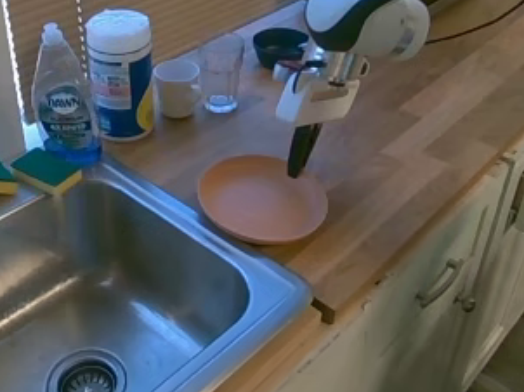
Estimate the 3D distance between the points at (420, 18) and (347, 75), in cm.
14.2
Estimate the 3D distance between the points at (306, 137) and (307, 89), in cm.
11.1
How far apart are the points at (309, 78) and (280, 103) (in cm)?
5.5
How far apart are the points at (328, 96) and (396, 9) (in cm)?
19.8
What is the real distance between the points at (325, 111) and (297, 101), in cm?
9.9
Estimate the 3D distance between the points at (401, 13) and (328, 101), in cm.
20.1
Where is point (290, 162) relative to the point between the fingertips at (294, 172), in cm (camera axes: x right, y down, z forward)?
-0.7, -1.7, -1.0
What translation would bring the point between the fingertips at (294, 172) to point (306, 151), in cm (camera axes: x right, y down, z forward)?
1.5, -3.5, -2.2
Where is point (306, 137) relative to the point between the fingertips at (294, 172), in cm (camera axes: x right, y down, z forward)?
1.2, -5.7, -3.8
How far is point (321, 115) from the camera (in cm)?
106.4
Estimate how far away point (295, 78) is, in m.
0.98
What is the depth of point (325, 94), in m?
1.05
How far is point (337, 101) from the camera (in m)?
1.09
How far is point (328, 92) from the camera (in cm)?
106.0
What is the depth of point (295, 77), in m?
0.98
